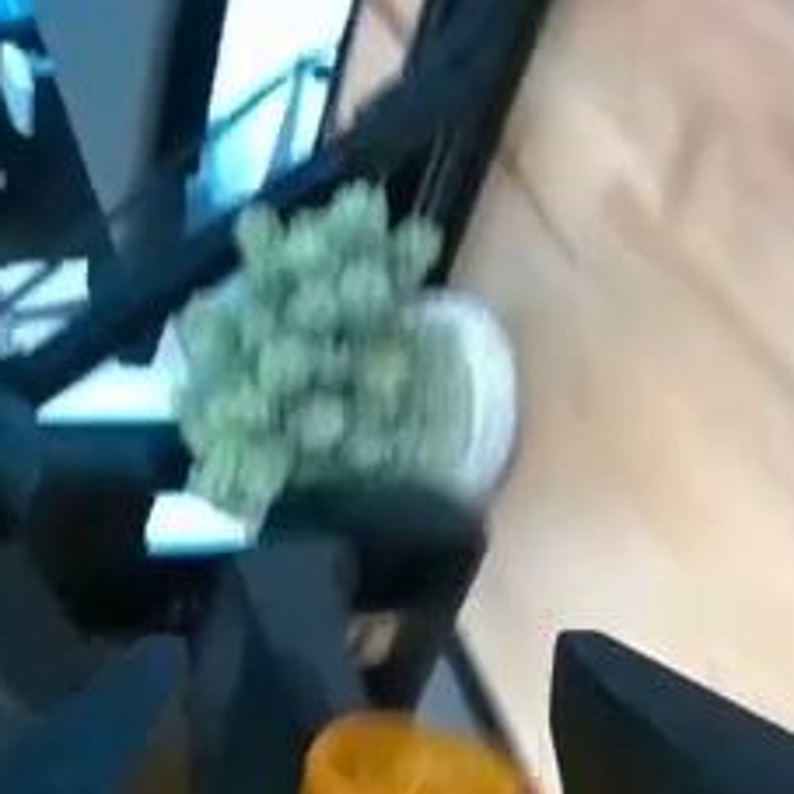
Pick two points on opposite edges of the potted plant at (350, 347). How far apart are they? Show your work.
Physical size ≈ 13.8 cm
Endpoints: (179, 359), (504, 338)
Size in pixels = √((504 - 179)² + (359 - 338)²) = 326 px
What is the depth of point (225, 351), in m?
0.460
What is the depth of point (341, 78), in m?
0.653
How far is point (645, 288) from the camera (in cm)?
41.8
